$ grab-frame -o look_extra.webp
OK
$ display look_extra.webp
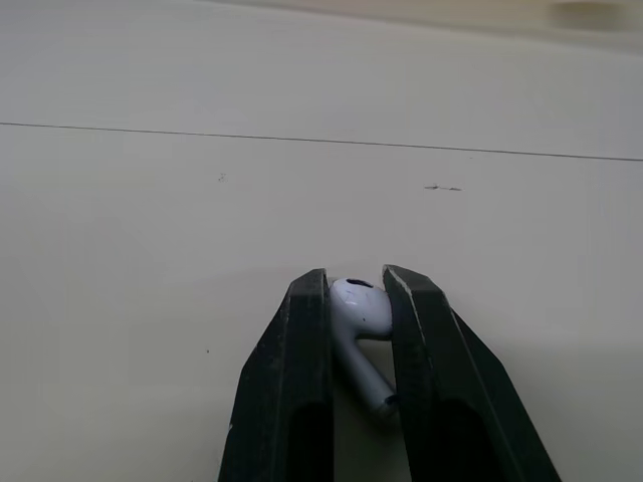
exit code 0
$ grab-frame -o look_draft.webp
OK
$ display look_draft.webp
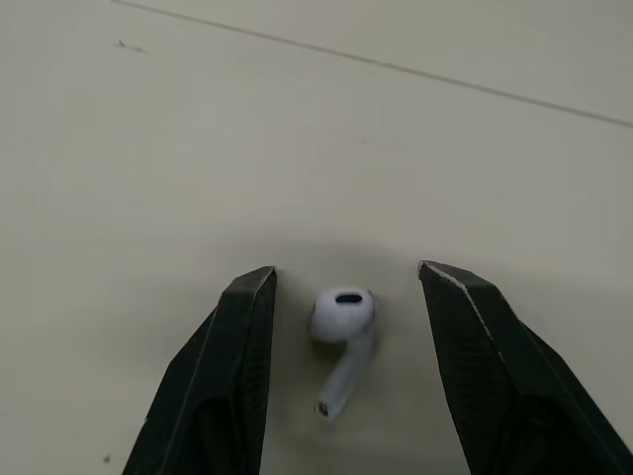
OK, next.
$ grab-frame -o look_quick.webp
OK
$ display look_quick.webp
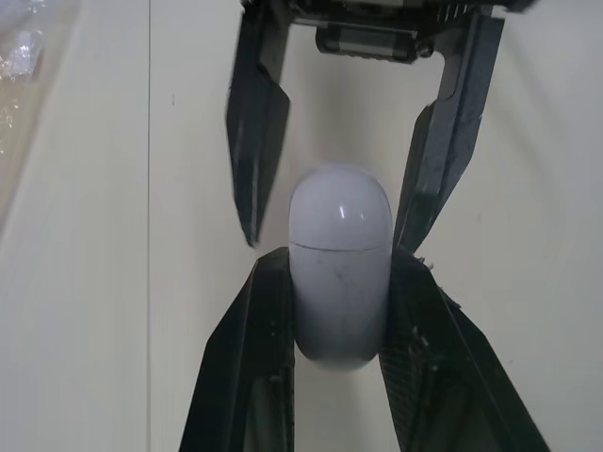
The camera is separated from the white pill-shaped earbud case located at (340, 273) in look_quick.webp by 69 mm.
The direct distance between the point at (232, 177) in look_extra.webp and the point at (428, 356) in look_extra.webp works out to 95 mm.
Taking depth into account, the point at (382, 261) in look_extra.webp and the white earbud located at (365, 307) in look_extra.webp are 22 mm apart.
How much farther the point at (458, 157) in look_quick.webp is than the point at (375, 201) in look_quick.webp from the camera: 31 mm.
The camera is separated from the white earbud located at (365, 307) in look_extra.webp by 87 mm.
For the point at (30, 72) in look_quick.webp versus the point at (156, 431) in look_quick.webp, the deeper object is the point at (30, 72) in look_quick.webp.
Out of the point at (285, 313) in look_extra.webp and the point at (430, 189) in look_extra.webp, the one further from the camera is the point at (430, 189) in look_extra.webp.
